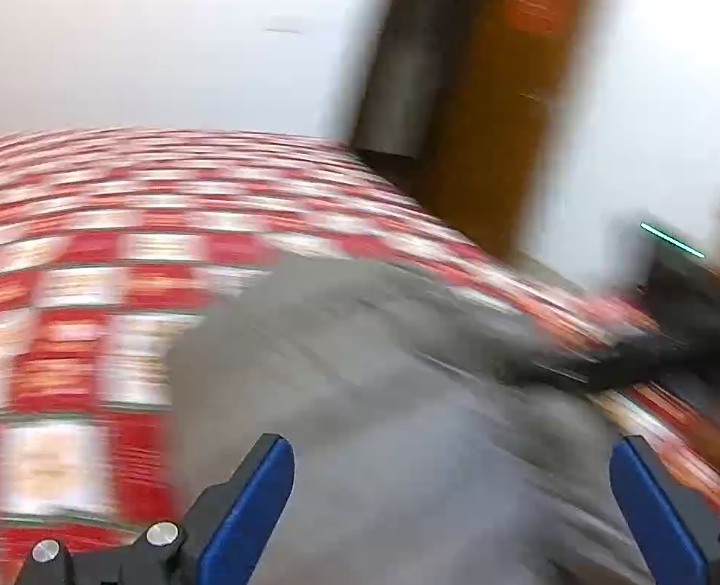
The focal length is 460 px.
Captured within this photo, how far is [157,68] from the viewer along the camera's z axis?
1.774 metres

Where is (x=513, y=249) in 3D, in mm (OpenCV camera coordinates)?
(805, -232, 2328)

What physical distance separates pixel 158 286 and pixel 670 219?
5.775 feet

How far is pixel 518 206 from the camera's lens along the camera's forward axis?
2214mm

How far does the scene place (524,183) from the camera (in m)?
2.152

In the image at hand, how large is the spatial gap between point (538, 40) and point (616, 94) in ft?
1.776

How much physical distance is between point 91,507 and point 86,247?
400mm

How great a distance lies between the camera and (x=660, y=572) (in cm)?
6.6

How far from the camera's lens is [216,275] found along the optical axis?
21.23 inches

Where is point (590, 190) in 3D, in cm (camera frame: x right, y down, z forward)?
(102.6, -48.0, 185.8)

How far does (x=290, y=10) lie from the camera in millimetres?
1887

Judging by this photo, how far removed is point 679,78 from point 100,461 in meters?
2.059

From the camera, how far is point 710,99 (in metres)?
1.257

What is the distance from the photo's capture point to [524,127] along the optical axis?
6.916ft

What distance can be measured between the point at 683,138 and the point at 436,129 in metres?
1.596

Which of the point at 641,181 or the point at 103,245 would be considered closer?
the point at 103,245

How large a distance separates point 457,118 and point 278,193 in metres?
2.026

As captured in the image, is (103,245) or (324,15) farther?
(324,15)

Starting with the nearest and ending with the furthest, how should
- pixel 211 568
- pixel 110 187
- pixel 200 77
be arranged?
1. pixel 211 568
2. pixel 110 187
3. pixel 200 77

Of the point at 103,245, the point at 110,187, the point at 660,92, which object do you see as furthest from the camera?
the point at 660,92

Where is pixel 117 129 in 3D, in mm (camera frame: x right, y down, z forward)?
(-747, -481, 1182)

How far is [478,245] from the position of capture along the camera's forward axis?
2471 millimetres
